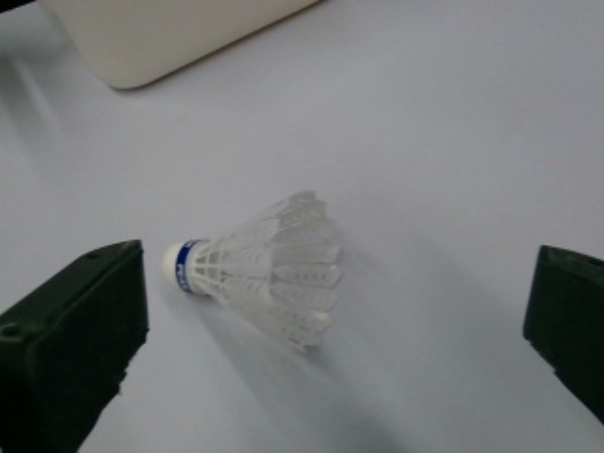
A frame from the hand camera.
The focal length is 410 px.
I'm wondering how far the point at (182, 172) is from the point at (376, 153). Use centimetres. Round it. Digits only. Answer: 12
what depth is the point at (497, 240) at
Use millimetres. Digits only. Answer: 197
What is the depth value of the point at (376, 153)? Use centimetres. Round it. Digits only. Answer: 24
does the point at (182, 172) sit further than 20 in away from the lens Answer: no
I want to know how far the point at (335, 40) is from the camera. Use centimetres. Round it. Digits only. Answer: 33
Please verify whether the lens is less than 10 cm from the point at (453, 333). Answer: no
